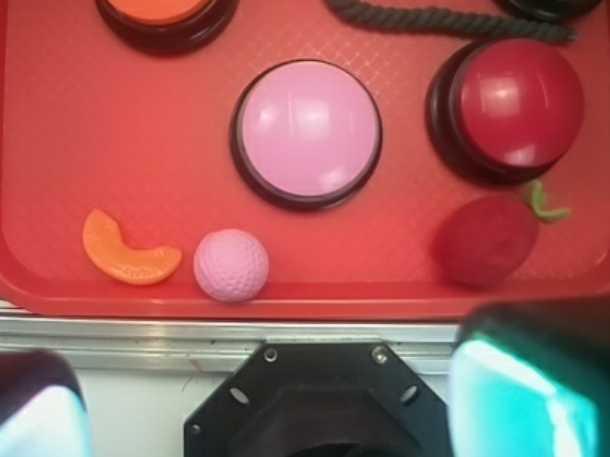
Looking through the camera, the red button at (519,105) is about 261 mm away.
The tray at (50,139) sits 280 mm from the camera.
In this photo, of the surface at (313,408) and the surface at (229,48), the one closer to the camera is the surface at (313,408).
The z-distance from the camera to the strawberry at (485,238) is 259 mm.
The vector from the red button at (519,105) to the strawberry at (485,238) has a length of 73 mm.
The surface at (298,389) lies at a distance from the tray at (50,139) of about 203 mm.
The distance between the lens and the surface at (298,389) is 265 mm.
